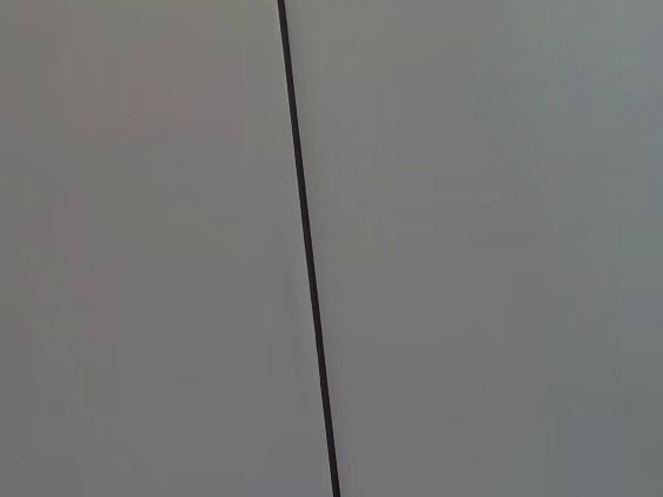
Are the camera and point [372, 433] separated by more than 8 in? Yes.
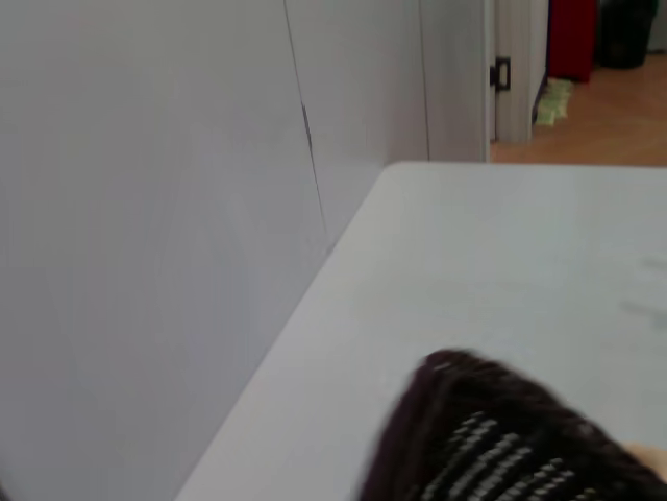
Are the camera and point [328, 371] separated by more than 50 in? No.
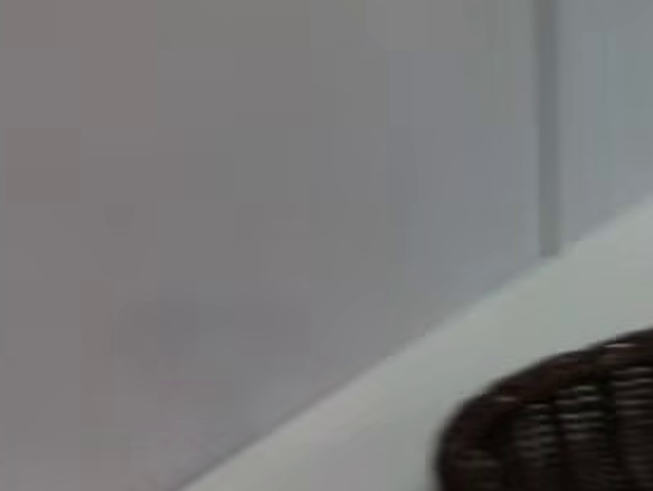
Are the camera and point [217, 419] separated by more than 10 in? Yes.
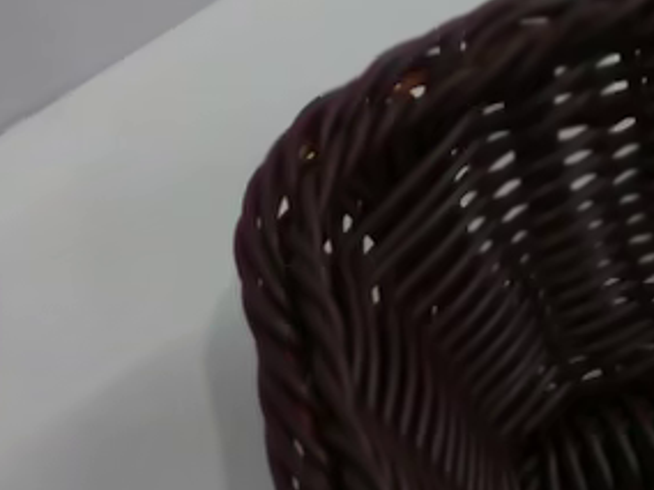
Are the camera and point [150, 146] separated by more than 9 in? Yes.
